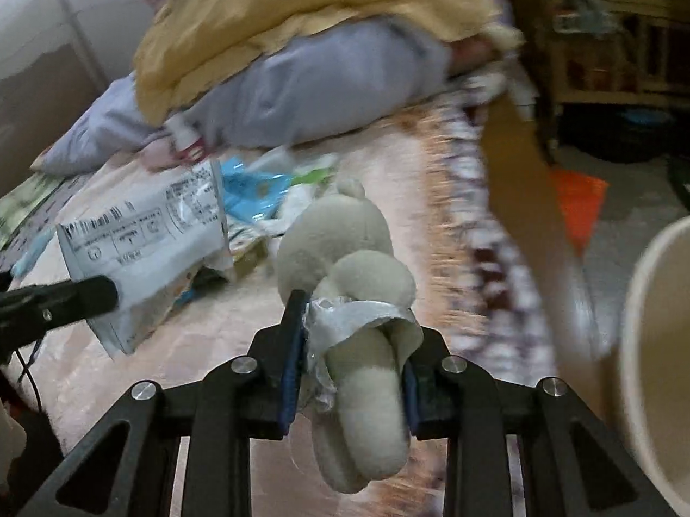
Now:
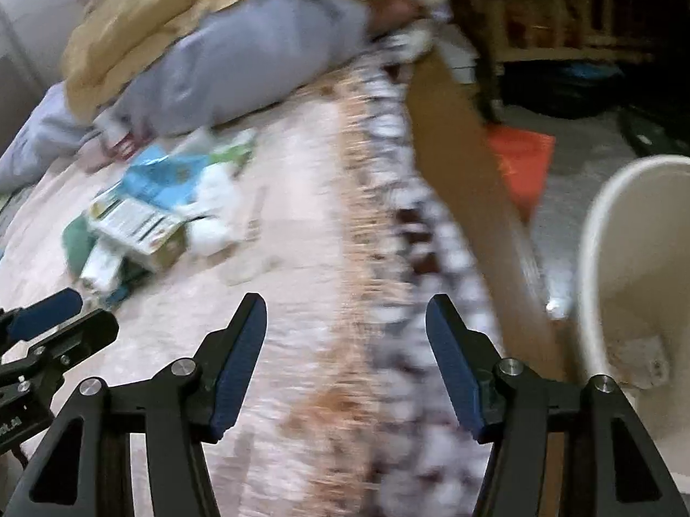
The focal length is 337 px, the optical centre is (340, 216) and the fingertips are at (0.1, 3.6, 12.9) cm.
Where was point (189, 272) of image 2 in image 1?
[265, 285]
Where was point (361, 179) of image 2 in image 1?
[444, 217]
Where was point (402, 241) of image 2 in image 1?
[478, 277]
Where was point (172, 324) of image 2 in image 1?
[245, 332]
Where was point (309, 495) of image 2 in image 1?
[374, 498]
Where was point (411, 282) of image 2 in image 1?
[485, 316]
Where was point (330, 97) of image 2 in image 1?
[411, 131]
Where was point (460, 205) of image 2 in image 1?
[529, 249]
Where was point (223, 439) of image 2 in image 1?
[289, 436]
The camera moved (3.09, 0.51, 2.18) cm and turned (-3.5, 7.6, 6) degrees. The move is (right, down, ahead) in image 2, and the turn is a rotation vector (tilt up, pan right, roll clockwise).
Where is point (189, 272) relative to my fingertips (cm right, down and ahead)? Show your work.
Match in image 1: (265, 285)
Lens distortion: too large to triangulate
Estimated depth ≈ 27.6 cm
Right of the camera ≈ -13.5 cm
Down from the camera ≈ 5.0 cm
Offset = (right, down, depth) − fingertips = (-13.5, 5.0, 27.6) − (0.1, 3.6, 12.9) = (-13.6, 1.4, 14.7) cm
Between the fingers? no
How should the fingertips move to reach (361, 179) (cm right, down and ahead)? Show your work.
Match in image 1: (444, 217)
Lens distortion: too large to triangulate
Estimated depth ≈ 24.9 cm
Right of the camera = (x − centre x) × depth / focal length = (361 − 340) × 24.9 / 337 = 1.6 cm
Down from the camera = (y − centre y) × depth / focal length = (179 − 216) × 24.9 / 337 = -2.7 cm
Offset = (right, down, depth) − fingertips = (1.6, -2.7, 24.9) − (0.1, 3.6, 12.9) = (1.5, -6.3, 12.0) cm
Between the fingers? no
